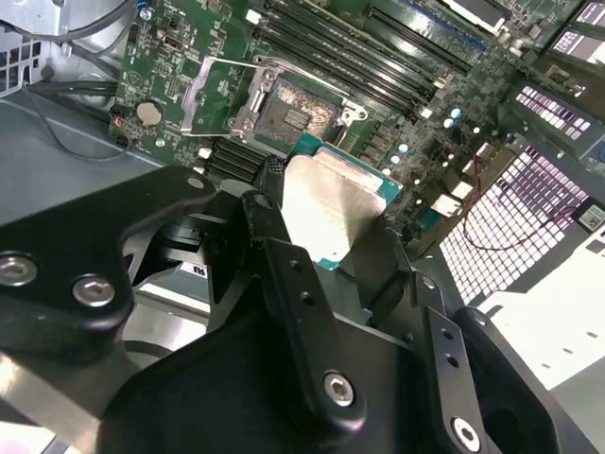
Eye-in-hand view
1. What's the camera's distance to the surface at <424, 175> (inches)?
13 inches
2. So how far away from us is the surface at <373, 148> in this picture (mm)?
324 millimeters
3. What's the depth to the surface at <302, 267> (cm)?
9 centimeters
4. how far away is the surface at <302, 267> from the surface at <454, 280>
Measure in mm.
255 millimeters
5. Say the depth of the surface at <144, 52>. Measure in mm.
289 millimeters
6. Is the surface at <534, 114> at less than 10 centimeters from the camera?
no
